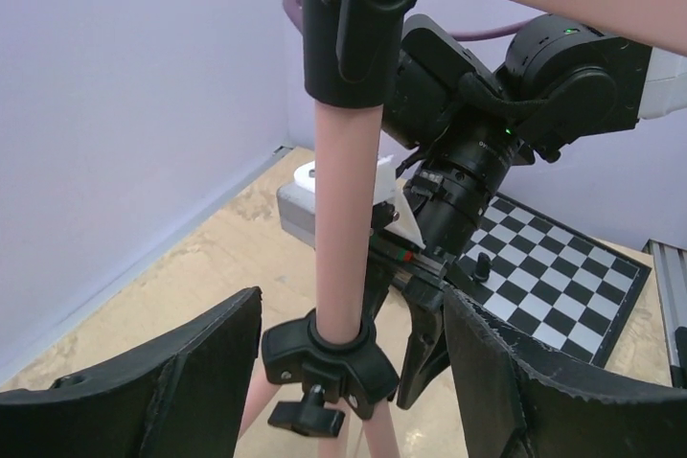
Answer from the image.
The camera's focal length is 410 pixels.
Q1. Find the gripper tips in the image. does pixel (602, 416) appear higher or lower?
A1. lower

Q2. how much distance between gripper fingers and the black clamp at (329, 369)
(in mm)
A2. about 64 millimeters

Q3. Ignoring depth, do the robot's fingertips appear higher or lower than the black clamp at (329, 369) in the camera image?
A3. higher

